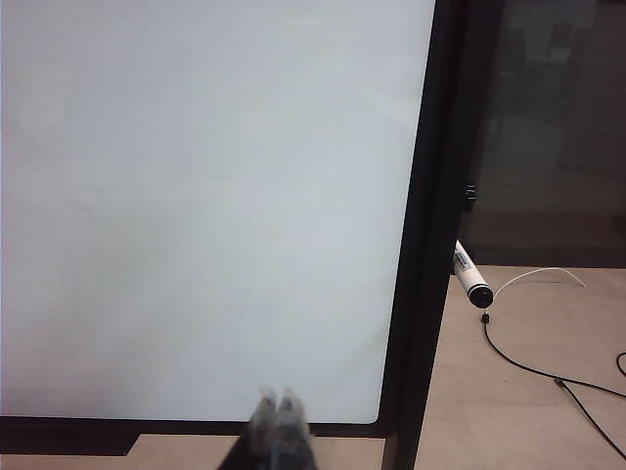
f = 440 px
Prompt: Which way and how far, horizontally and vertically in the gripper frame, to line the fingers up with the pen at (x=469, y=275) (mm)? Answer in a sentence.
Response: In the gripper's frame, pointing the fingers straight at the pen at (x=469, y=275) calls for a shift of 110 millimetres right and 105 millimetres down.

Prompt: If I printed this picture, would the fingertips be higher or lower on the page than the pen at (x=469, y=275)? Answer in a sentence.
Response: The fingertips are lower in the picture.

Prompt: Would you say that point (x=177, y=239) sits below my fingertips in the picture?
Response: No.

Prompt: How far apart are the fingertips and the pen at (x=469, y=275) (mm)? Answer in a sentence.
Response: From the end effector fingertips to the pen at (x=469, y=275) it is 242 millimetres.

